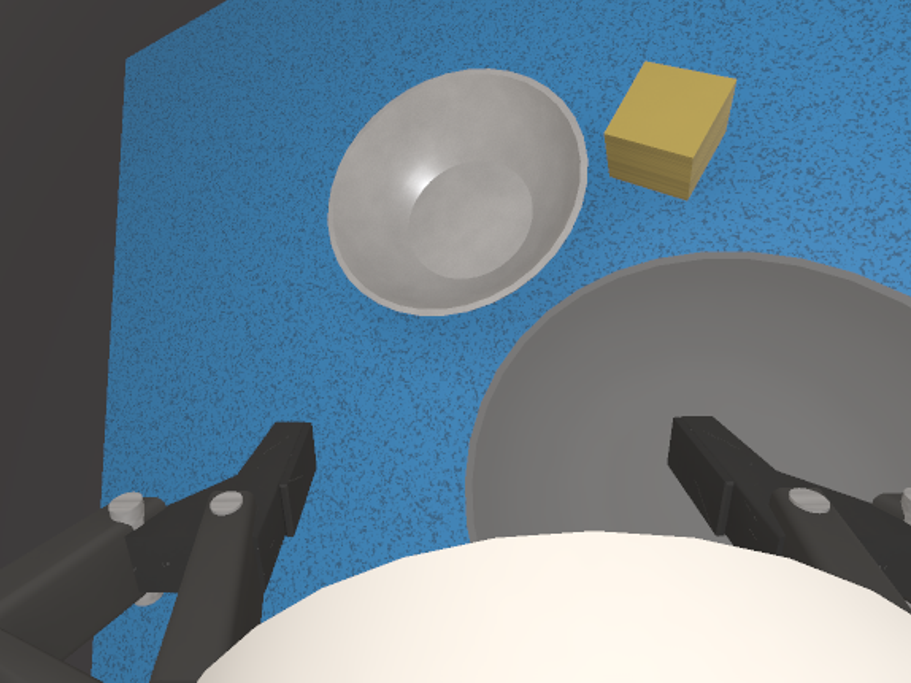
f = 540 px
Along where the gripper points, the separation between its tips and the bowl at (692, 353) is 0.12 meters.
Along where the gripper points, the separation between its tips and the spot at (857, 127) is 0.16 meters.
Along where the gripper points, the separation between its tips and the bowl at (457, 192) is 0.21 meters.
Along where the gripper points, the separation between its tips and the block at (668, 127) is 0.15 meters.
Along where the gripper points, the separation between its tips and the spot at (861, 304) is 0.09 meters.
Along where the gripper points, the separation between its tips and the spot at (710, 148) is 0.16 meters.
